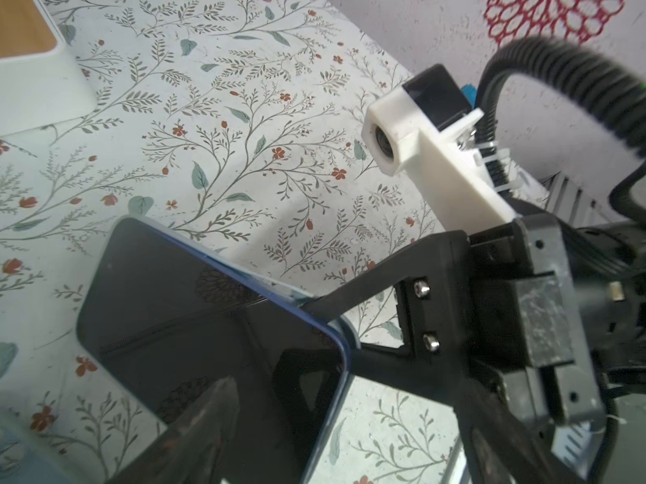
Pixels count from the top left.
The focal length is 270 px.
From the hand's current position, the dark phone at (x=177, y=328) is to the left.
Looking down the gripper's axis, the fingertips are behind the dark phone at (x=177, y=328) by 0.04 metres.
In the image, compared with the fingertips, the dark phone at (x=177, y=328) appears higher.
